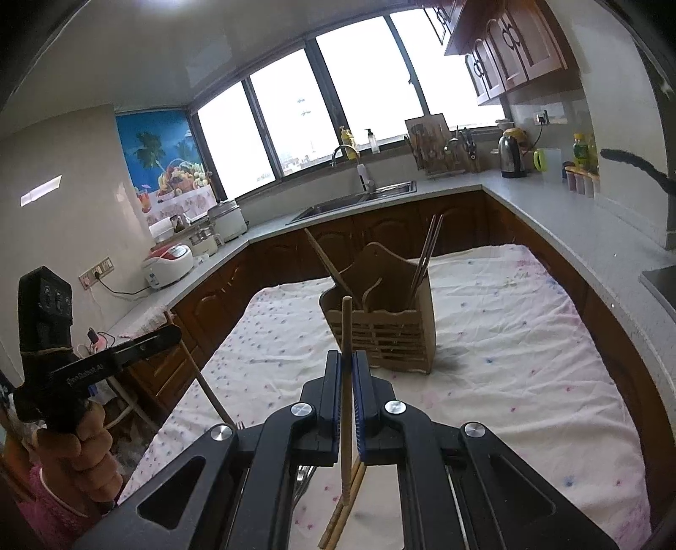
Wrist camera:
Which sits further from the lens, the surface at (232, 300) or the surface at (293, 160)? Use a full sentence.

Given the surface at (293, 160) and the surface at (232, 300), the farther one from the lens is the surface at (293, 160).

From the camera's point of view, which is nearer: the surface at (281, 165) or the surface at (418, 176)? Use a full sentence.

In the depth comparison of the surface at (281, 165) and the surface at (418, 176), the closer one is the surface at (418, 176).

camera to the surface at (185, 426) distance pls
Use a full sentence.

The surface at (185, 426) has a depth from the camera of 0.39 m.

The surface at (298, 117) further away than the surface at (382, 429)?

Yes

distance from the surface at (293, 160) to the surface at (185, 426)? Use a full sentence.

The surface at (185, 426) lies at a distance from the surface at (293, 160) of about 2.10 m.

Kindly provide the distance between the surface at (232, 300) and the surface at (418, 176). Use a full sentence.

The straight-line distance between the surface at (232, 300) and the surface at (418, 176) is 1.48 m.

